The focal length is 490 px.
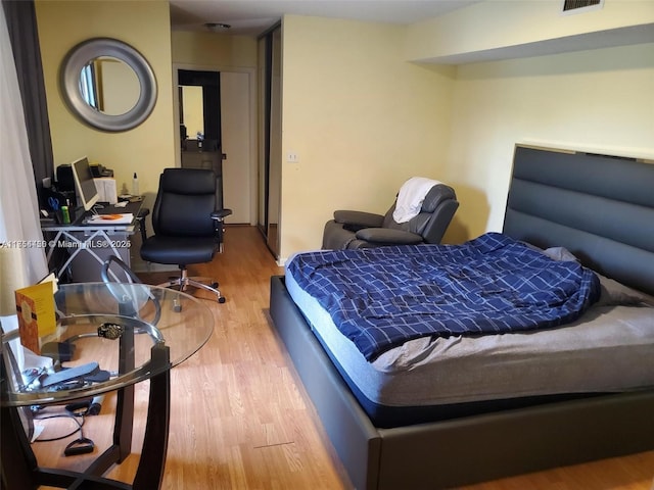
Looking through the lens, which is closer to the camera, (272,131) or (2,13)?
(2,13)

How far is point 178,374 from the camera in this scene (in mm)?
2945

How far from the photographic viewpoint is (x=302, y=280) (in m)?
2.98

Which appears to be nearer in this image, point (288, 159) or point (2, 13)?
point (2, 13)

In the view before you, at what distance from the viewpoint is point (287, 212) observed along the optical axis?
187 inches

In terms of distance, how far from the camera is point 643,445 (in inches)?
94.0

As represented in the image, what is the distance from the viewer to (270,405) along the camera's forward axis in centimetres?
266

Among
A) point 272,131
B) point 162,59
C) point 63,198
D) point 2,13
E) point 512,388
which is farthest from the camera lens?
point 272,131

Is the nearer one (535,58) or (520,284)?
(520,284)

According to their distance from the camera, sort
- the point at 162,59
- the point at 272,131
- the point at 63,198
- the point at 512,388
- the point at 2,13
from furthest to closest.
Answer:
the point at 272,131
the point at 162,59
the point at 63,198
the point at 2,13
the point at 512,388

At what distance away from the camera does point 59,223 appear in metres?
3.40

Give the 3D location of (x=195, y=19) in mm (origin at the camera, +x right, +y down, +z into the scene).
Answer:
(-1286, -2206, 4750)

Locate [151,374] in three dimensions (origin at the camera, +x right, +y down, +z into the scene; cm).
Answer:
(-62, 46, 171)

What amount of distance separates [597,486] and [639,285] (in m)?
1.24

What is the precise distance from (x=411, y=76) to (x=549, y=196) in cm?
198

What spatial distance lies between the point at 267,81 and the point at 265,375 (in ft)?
11.3

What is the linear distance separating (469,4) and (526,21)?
717 mm

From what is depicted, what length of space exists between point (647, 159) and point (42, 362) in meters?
3.25

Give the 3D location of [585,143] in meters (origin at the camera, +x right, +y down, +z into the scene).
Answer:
(1.78, -0.70, 3.34)

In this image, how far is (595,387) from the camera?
7.47 feet

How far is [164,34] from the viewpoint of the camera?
4.12 meters

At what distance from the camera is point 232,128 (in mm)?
6062

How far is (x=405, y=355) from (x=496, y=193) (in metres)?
2.66
